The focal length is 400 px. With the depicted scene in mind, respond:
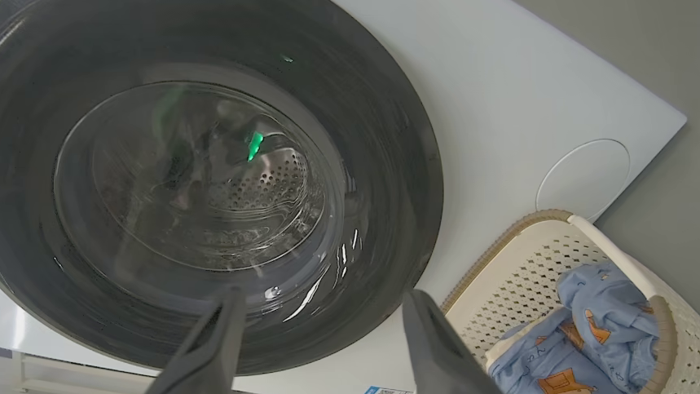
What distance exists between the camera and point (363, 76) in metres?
0.324

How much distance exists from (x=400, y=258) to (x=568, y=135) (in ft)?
0.687

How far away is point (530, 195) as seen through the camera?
468 mm

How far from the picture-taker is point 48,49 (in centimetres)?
29.1

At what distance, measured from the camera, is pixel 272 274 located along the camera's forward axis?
1.649 feet

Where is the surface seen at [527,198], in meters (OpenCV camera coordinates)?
(0.195, 0.003, 0.470)

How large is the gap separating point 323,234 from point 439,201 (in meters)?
0.145

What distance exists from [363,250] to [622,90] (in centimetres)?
29.5

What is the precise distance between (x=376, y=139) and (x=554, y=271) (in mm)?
289

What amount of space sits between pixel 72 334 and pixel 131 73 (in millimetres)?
311

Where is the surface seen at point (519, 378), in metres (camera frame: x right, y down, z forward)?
(0.176, 0.189, 0.423)

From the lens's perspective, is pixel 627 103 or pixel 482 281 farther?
pixel 482 281

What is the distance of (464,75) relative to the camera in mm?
385

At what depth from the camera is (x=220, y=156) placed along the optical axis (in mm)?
424

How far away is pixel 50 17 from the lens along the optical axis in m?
0.277

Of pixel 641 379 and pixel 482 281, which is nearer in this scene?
pixel 641 379

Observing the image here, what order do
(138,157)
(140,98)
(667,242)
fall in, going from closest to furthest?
(140,98) → (138,157) → (667,242)

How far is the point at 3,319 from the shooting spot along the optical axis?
42.9cm

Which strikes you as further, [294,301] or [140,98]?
[294,301]

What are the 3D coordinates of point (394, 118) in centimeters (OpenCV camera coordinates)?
(3.6, -6.4, 34.7)

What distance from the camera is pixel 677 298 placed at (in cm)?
36.0

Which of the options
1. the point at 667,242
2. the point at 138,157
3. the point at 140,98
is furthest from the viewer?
the point at 667,242

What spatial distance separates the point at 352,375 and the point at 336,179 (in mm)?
338
